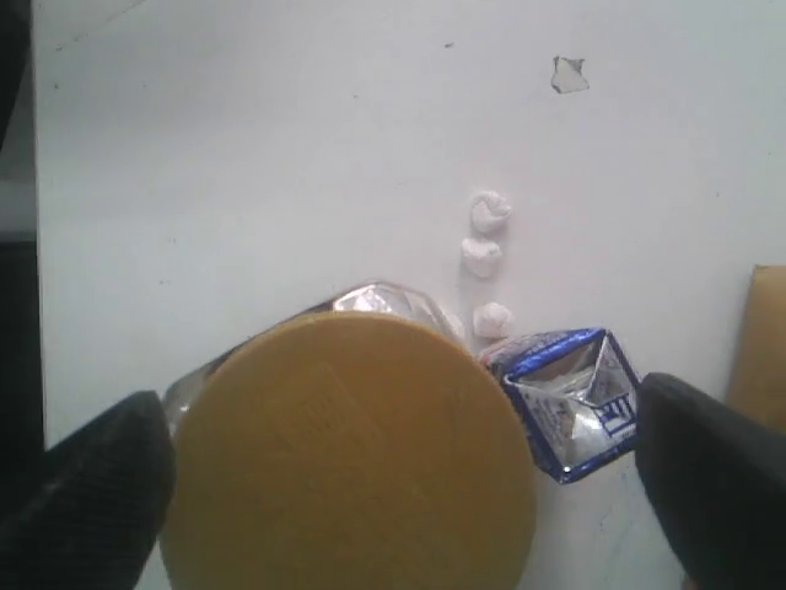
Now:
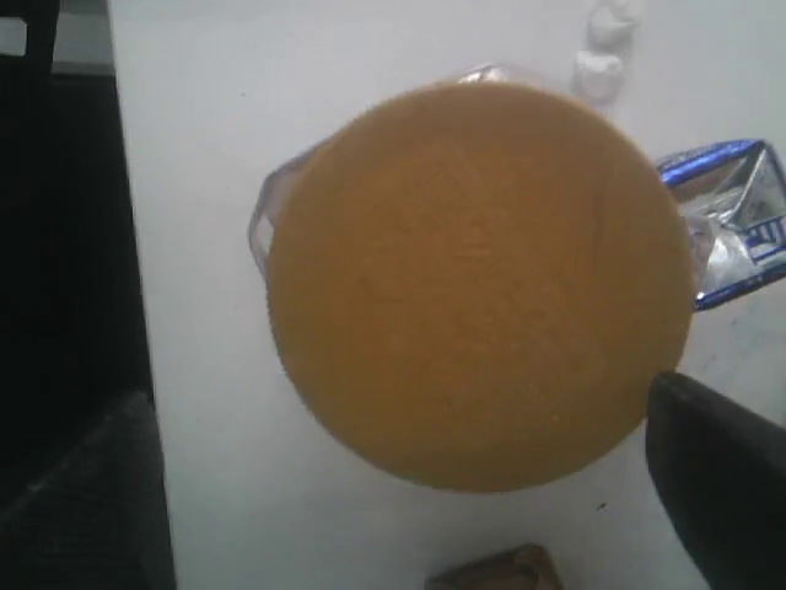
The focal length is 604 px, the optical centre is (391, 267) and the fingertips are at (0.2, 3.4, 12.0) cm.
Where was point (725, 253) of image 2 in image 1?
[584, 428]
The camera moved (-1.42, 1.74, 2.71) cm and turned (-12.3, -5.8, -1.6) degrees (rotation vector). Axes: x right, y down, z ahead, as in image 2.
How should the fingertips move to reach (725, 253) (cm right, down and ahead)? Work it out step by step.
Same point in image 1: (584, 428)
Lens distortion: small
Without the rotation = (584, 428) rotated by (12.3, 5.8, 1.6) degrees = (643, 304)
Disparity in x = 643 - 725 = -82 px
Pixels from centre = 643 - 391 = 252 px
Depth = (focal length · move right - pixels from centre · move ahead) / disparity = (604 · (-1.42) - 252 · 2.71) / (-82) = (-857.68 - 682.92) / (-82) = -1540.6 / (-82) = 18.8 cm
Right of the camera = (x - centre x) · depth / focal length = (725 - 391) · 18.8 / 604 = 10.4 cm
Down from the camera = (y - centre y) · depth / focal length = (253 - 267) · 18.8 / 604 = -0.4 cm
From the fingertips = (right, down, depth) - fingertips = (10.4, -0.4, 18.8) - (0.2, 3.4, 12.0) = (10.2, -3.8, 6.8) cm
Between the fingers? no
